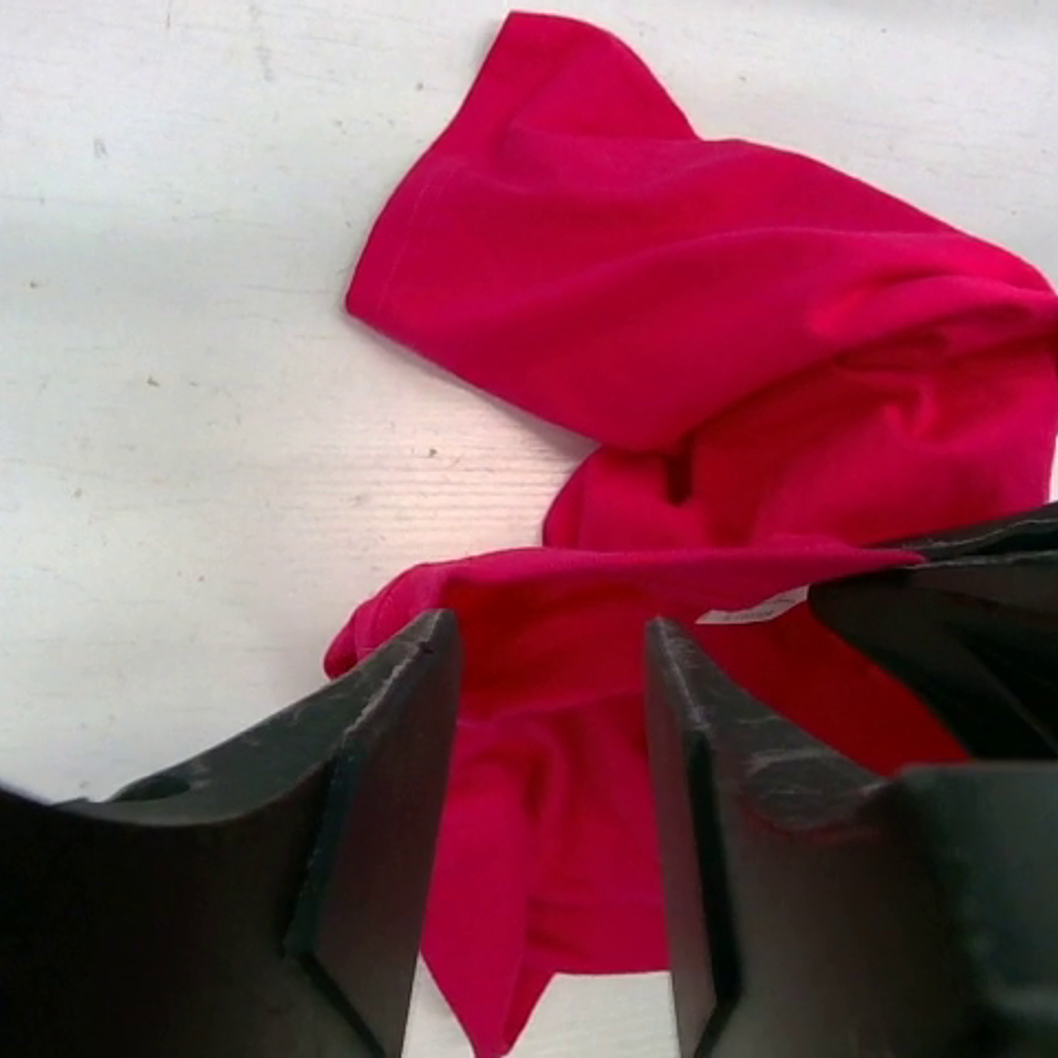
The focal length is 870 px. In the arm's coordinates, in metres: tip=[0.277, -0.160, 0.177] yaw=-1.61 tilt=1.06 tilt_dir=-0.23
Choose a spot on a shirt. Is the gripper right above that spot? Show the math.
Shirt: at (730, 287)
Where the gripper would land: (425, 649)
Gap right in the picture ≈ 0.078 m
Gap up in the picture ≈ 0.107 m
Picture right, in the arm's axes = (cos(yaw), sin(yaw)) = (cos(-1.61), sin(-1.61)) = (-0.039, -0.999)
Picture up, in the arm's axes = (-sin(yaw), cos(yaw)) = (0.999, -0.039)
Move = gap right * picture right + gap up * picture up = 0.078 * (-0.039, -0.999) + 0.107 * (0.999, -0.039) = (0.104, -0.082) m
Goal = tip + move = (0.277, -0.160) + (0.104, -0.082) = (0.381, -0.242) m
Length of the move = sqrt(0.104^2 + (-0.082)^2) = 0.132 m
Lined up (within 0.02 m)? 0.132 >= 0.02, so no
